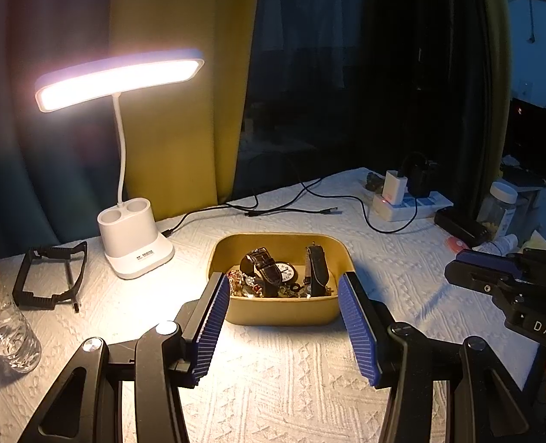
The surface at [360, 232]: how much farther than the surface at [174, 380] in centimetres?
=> My estimate is 38.4 cm.
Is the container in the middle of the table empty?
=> No, it holds several items.
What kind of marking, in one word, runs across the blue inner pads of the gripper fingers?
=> Ridges
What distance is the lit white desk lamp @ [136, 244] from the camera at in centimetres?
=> Maybe 36.4 cm.
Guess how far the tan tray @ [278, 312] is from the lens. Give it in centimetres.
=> I'd estimate 26.4 cm.
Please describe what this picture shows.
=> A robotic gripper faces a table covered with a pale cloth, on which various items, including a container of watches and a desk lamp, are arranged in front of dark curtains.
